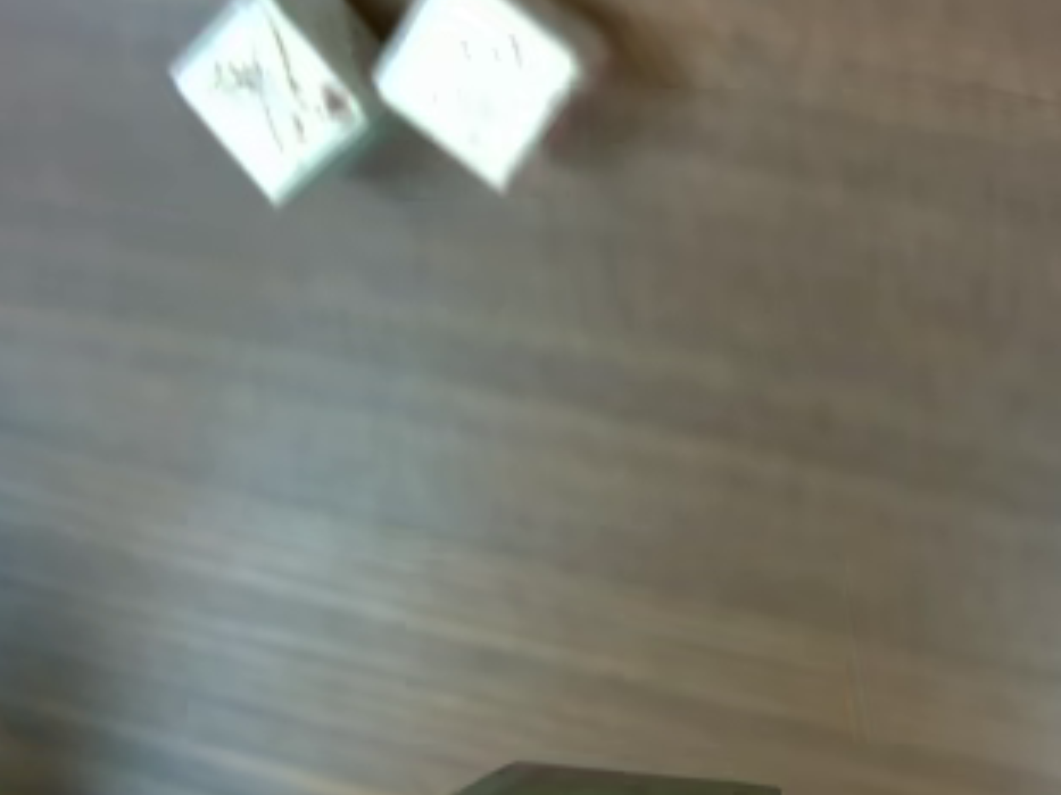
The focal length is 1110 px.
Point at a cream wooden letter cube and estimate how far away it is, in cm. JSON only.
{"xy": [492, 56], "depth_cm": 20.3}
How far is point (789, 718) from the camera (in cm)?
29.8
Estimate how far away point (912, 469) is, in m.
0.258
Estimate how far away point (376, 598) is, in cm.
30.6
